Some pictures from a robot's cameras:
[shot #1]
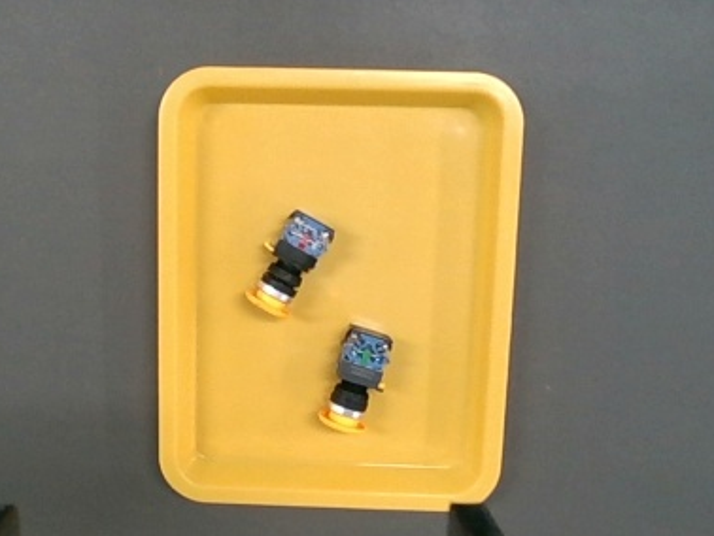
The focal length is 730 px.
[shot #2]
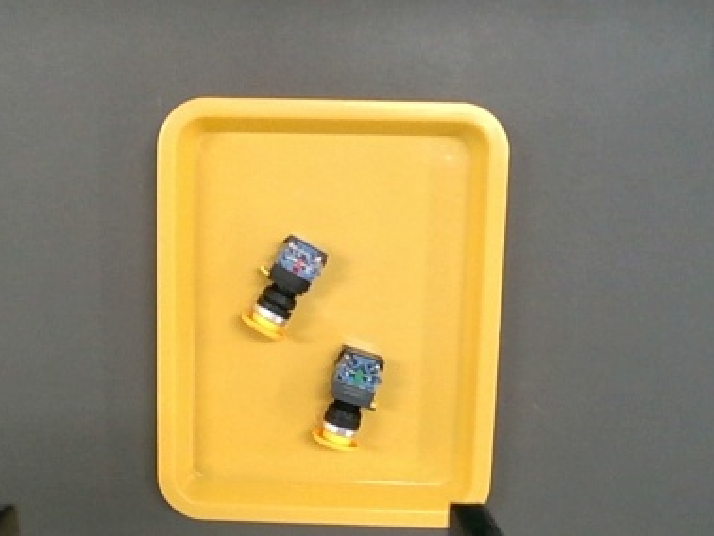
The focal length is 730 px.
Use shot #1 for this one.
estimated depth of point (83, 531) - 0.589m
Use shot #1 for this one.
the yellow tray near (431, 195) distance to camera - 0.573m
